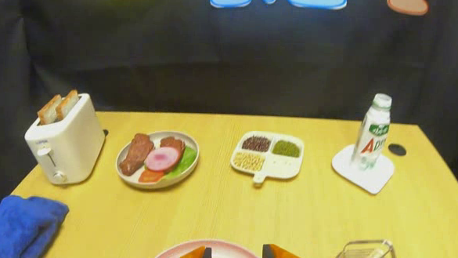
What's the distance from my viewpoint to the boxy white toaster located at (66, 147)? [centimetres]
The range from the camera to the boxy white toaster located at (66, 147) is 42.9 centimetres.
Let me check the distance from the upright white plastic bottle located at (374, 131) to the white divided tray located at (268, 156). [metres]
The 3D distance between the upright white plastic bottle located at (374, 131) and the white divided tray located at (268, 156) comes to 0.245 metres.
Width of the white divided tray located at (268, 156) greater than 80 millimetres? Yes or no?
Yes
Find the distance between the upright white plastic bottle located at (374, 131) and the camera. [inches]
The depth of the upright white plastic bottle located at (374, 131) is 18.0 inches.
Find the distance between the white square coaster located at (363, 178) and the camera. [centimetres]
The white square coaster located at (363, 178) lies at roughly 50.1 centimetres from the camera.
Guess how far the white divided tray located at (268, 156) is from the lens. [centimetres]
Measured from the camera, the white divided tray located at (268, 156) is 57.0 centimetres away.
